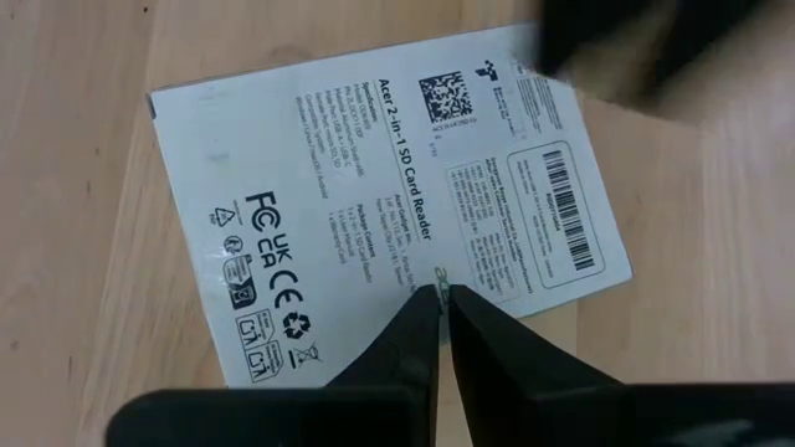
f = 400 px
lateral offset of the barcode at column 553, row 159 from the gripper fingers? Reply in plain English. The TCP must translate sideways to align with the barcode at column 553, row 159, by 33 mm to the right.
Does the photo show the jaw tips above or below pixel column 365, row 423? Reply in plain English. The jaw tips appear above pixel column 365, row 423 in the photo.
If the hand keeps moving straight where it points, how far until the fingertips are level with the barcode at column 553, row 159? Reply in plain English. The approach depth from the fingertips to the barcode at column 553, row 159 is about 16 mm.
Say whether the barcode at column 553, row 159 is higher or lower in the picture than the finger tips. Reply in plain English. In the picture, the barcode at column 553, row 159 appears higher than the finger tips.
